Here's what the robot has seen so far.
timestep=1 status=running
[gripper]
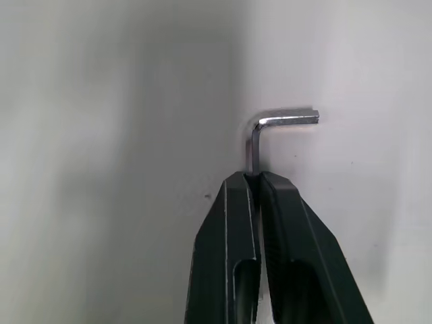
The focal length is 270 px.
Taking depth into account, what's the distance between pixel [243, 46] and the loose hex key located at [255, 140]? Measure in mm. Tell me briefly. Approximately 36 millimeters.
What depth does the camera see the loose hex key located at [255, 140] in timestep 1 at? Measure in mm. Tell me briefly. I'd estimate 98 millimeters.
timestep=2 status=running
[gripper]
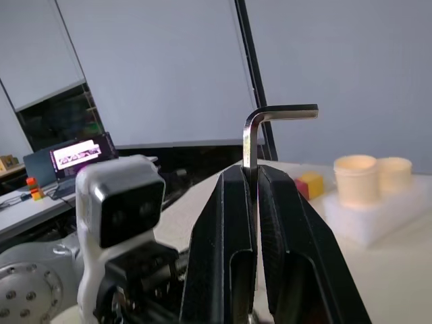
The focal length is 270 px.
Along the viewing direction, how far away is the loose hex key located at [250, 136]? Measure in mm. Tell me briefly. Looks like 96 millimeters.
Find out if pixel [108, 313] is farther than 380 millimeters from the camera no
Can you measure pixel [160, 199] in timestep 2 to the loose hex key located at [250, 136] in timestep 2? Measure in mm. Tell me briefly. 89 millimeters or so.
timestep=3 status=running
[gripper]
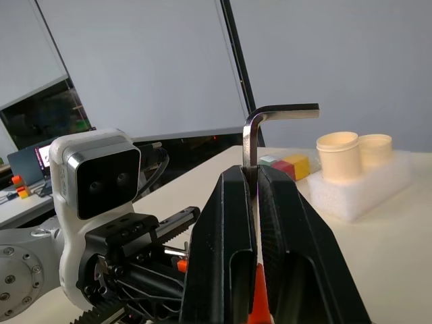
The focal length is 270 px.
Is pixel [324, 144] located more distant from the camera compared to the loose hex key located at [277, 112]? yes
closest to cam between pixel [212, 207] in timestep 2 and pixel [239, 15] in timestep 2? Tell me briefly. Pixel [212, 207] in timestep 2 is in front.
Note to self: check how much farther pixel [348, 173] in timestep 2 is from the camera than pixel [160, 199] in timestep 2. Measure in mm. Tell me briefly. Pixel [348, 173] in timestep 2 is 220 millimeters farther back.
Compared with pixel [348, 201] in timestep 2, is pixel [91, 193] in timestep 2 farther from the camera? no
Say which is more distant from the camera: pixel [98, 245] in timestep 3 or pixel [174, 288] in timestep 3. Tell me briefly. It would be pixel [98, 245] in timestep 3.
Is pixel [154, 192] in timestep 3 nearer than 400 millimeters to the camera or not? no
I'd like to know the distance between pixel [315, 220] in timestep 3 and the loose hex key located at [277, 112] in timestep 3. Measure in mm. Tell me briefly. About 44 millimeters, straight-line.
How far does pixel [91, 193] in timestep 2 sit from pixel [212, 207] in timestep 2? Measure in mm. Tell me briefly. Just about 92 millimeters.
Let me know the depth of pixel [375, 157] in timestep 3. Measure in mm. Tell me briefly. Close to 399 millimeters.
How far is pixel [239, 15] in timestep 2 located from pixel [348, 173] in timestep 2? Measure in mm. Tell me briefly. They're about 810 millimeters apart.
